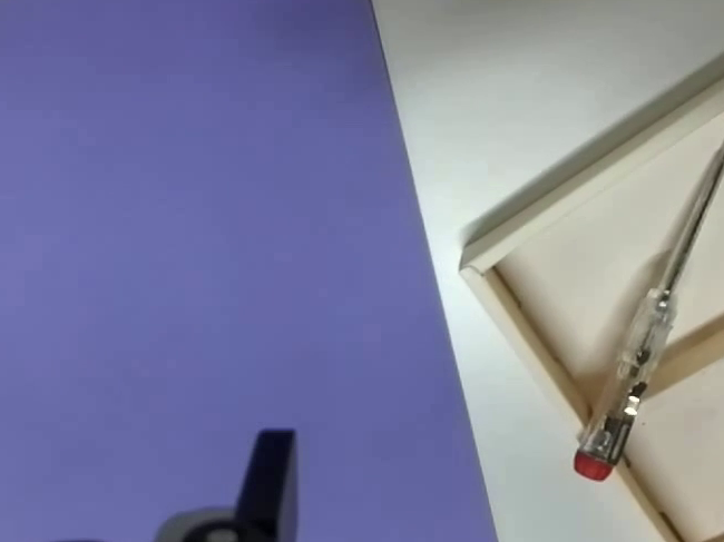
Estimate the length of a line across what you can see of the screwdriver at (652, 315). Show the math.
Real size ≈ 13.0 cm
Edges: (589, 477), (717, 151)
Apparent size = sqrt((717 - 589)^2 + (477 - 151)^2) = 350 px
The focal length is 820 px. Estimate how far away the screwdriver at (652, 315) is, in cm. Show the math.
Distance from the camera = focal length * real size / apparent size = 820 * 13.0 / 350 = 30.5 cm
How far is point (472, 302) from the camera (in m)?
0.340
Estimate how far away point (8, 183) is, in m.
0.339
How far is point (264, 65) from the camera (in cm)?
30.9
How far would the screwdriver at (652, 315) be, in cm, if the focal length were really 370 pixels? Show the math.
Distance from the camera = focal length * real size / apparent size = 370 * 13.0 / 350 = 13.7 cm
